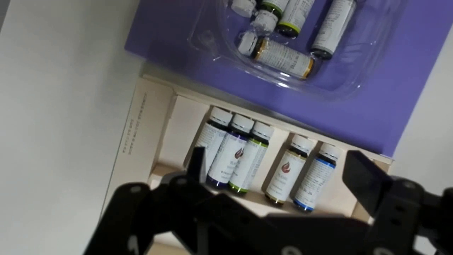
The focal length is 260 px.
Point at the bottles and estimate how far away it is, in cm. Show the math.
Position in the image: (286, 173)
Opposite edges: (272, 201), (305, 137)
Size in the image = sqrt((305 - 272)^2 + (201 - 137)^2) = 72 px
Physical size: about 7.9 cm
Distance from the camera = focal length * physical size / size in the image = 260 * 7.9 / 72 = 28.5 cm
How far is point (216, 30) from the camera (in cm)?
27.4
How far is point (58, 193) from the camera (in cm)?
28.5
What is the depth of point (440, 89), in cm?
31.0
